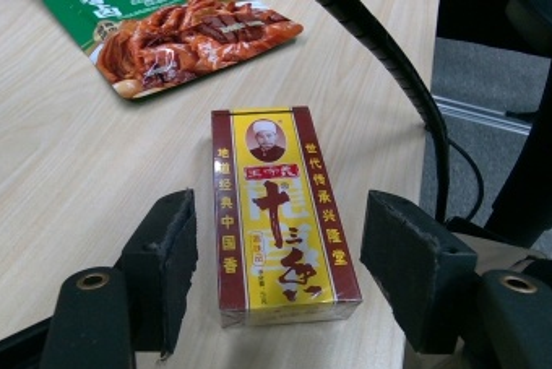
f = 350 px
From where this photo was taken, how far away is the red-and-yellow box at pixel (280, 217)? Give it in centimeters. 16.4 centimeters
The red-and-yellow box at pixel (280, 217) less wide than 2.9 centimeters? no
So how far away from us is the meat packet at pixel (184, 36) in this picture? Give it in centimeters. 27.5 centimeters
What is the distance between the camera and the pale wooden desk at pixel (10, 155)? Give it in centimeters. 21.5 centimeters
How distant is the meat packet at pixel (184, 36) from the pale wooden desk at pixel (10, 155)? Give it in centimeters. 15.1 centimeters
